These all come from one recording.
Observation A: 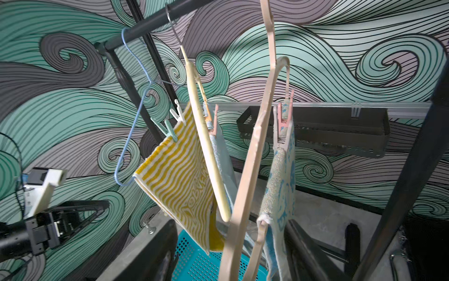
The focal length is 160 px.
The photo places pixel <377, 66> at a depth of 40.0 centimetres.
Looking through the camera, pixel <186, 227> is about 38.4 centimetres away.
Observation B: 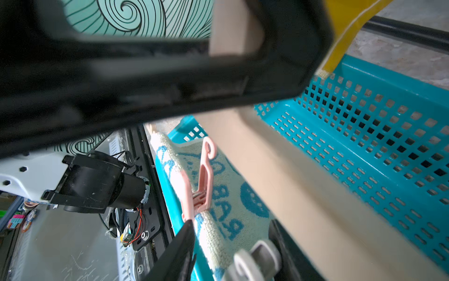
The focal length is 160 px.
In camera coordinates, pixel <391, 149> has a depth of 18.1 centimetres.
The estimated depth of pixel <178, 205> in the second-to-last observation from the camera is 39.2 centimetres.
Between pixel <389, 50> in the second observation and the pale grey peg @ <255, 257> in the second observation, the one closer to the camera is the pale grey peg @ <255, 257> in the second observation.
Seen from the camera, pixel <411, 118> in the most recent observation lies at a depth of 14.9 centimetres.
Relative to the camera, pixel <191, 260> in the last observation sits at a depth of 8.8 centimetres.
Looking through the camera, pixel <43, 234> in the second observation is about 45.4 centimetres away.
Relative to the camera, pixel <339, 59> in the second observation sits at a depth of 17.6 centimetres.
